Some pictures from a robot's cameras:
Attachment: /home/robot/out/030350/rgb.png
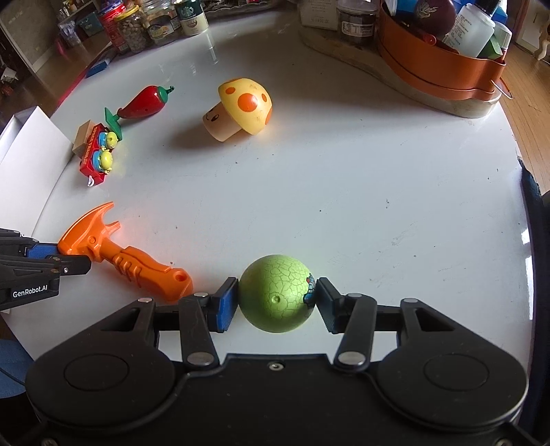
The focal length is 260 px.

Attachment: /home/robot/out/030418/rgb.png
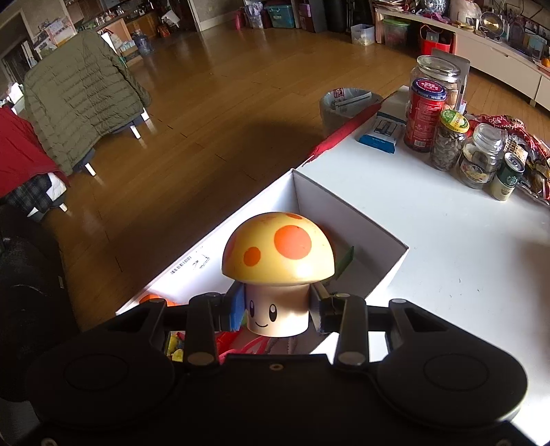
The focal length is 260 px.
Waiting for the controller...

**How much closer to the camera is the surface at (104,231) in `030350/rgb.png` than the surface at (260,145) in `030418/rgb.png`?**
86.1 centimeters

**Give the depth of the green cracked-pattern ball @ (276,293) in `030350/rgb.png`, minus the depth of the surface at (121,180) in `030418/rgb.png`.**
-103.3 centimeters

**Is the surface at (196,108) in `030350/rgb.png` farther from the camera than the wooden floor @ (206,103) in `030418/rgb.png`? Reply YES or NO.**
NO

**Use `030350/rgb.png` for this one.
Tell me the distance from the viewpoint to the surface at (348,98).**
28.4 centimeters

